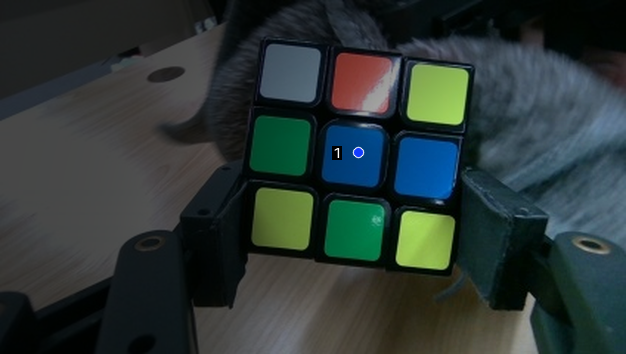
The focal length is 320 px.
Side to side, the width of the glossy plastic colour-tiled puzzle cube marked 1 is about 6 centimetres.
